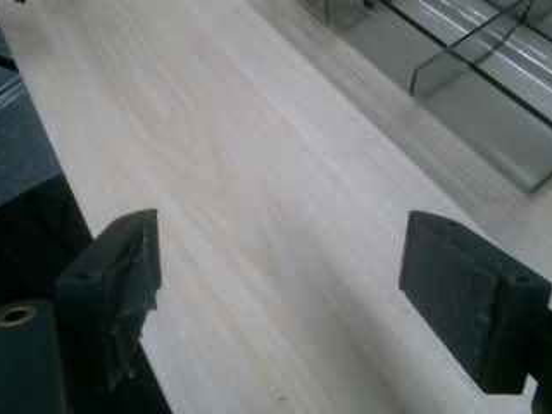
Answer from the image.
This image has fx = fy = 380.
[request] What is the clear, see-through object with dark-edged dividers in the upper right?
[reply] A clear divided container
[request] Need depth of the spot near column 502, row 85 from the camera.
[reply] 6.7 inches, roughly.
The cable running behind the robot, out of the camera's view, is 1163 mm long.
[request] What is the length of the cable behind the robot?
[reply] The cable behind the robot is 1163 mm long.
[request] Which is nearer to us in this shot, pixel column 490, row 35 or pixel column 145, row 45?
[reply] Pixel column 490, row 35 is in front.
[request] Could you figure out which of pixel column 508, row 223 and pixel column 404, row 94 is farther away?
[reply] Pixel column 404, row 94 is more distant.
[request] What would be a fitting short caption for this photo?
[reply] Robot gripper over a pale wooden surface
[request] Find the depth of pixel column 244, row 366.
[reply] I'd estimate 5.6 inches.
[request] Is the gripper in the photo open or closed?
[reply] Open
